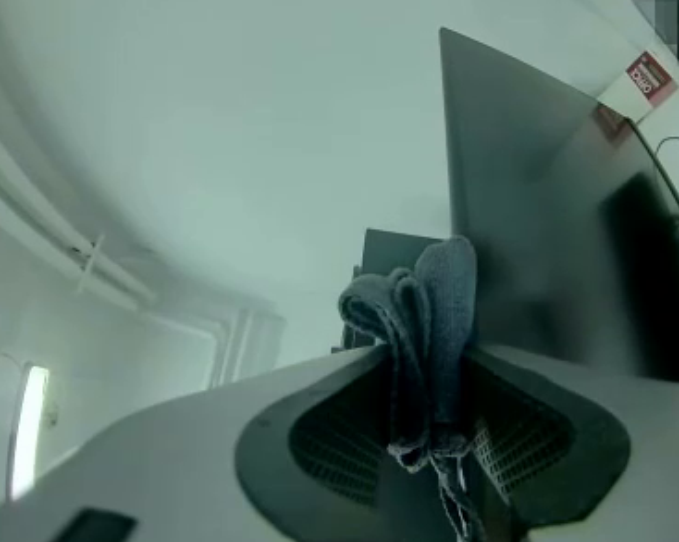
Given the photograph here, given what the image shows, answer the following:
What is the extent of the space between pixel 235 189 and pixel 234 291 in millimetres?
1922

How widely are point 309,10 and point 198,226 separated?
149.2 cm

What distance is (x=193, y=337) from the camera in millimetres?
2620

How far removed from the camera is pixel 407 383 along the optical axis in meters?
0.095

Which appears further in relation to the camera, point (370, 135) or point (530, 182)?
point (370, 135)

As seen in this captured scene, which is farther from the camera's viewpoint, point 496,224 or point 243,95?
point 243,95

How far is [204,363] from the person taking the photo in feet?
8.614

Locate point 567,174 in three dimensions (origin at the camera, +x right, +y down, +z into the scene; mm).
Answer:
(188, -75, 172)

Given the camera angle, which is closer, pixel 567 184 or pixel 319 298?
pixel 567 184

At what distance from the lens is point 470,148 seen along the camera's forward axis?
0.167 m

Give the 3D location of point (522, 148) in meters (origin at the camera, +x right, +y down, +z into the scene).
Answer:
(0.144, -0.095, 0.175)

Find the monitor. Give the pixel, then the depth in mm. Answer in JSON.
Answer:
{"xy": [539, 239], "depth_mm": 148}

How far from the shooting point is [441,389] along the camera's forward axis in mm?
92

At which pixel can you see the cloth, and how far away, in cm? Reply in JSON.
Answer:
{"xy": [424, 333], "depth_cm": 9.8}

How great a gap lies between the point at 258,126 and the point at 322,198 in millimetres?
403

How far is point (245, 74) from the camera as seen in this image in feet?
2.215

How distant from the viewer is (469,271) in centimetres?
10.3

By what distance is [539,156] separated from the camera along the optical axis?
0.574 ft

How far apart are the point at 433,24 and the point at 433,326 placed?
2.089 feet
